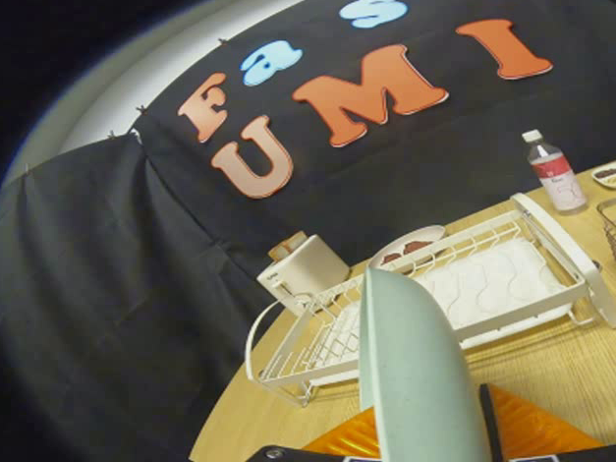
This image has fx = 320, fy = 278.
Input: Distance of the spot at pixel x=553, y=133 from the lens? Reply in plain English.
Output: Roughly 58.3 centimetres from the viewpoint.
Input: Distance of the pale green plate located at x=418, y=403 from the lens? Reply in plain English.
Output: Roughly 7.3 centimetres from the viewpoint.
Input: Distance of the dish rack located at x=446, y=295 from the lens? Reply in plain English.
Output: Roughly 39.2 centimetres from the viewpoint.
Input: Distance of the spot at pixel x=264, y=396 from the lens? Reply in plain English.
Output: Roughly 54.0 centimetres from the viewpoint.
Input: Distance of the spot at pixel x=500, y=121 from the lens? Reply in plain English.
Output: Roughly 64.3 centimetres from the viewpoint.
